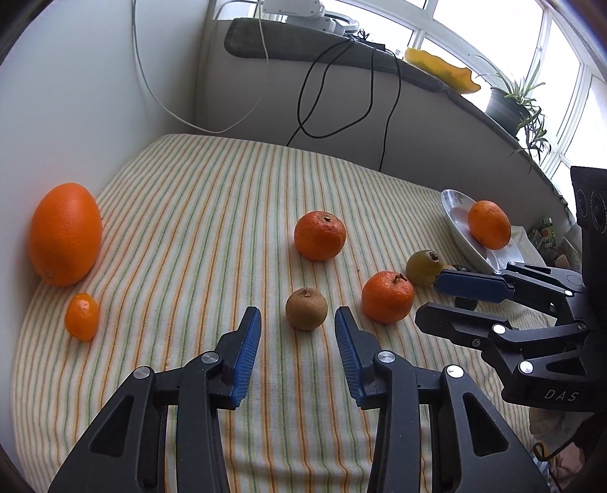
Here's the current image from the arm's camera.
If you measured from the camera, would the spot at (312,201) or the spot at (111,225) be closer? spot at (111,225)
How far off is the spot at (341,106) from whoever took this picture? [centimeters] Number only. 37.3
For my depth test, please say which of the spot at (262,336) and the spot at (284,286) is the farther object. spot at (284,286)
